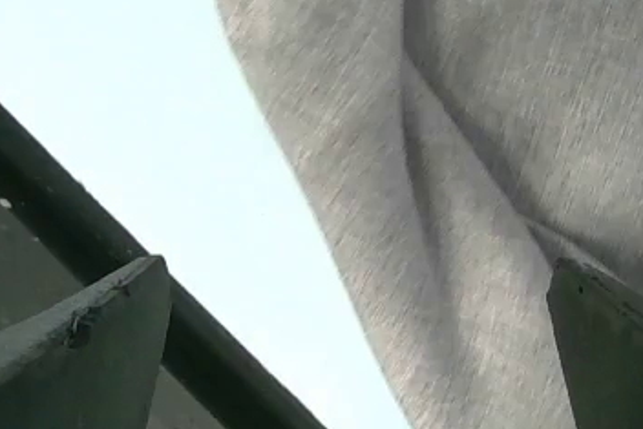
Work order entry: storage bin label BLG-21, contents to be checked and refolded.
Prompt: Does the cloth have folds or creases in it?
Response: Yes, it does.

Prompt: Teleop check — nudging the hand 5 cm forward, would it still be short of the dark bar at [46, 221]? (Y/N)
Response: Y

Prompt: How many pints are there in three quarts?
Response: There are six pints in three quarts.

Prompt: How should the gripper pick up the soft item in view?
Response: Pinch a raised fold gently, then lift slowly.

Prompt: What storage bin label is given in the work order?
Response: The storage bin label is BLG-21.

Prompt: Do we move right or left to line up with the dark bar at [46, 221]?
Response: left

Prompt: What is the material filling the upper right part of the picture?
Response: Grey woven fabric

